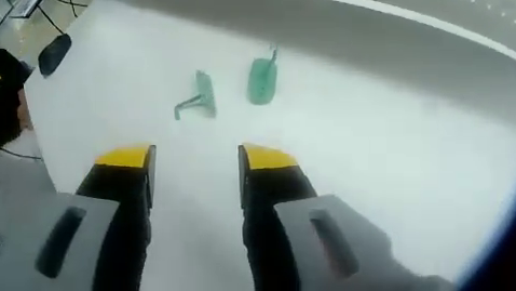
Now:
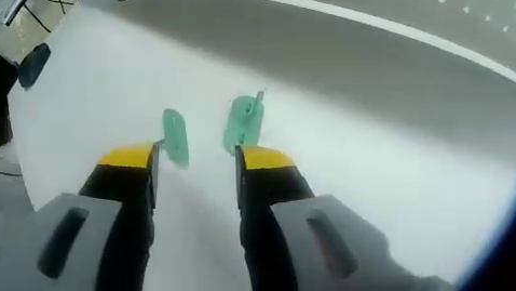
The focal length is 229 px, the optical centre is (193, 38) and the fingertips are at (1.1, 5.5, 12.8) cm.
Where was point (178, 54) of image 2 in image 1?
[201, 34]
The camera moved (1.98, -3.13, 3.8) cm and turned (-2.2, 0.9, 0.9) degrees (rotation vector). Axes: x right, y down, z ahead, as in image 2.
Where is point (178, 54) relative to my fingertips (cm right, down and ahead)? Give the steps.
Match in image 1: (201, 34)
Lens distortion: small
Without the rotation = (201, 34) rotated by (2.2, -0.9, -0.9) degrees = (197, 25)
Shift in y = 25 - 54 = -29 px
Pixels from centre = 25 - 38 = -13 px
Depth = (focal length · move down - pixels from centre · move ahead) / shift = (229 · (-3.13) - (-13) · 3.8) / (-29) = (-716.77 - (-49.4)) / (-29) = -667.37 / (-29) = 23.0 cm
Right of the camera = (x - centre x) · depth / focal length = (178 - 193) · 23.0 / 229 = -1.5 cm
Down from the camera = (y - centre y) · depth / focal length = (54 - 38) · 23.0 / 229 = 1.6 cm
Offset = (right, down, depth) - fingertips = (-1.5, 1.6, 23.0) - (1.1, 5.5, 12.8) = (-2.6, -3.9, 10.2) cm
Between the fingers? no
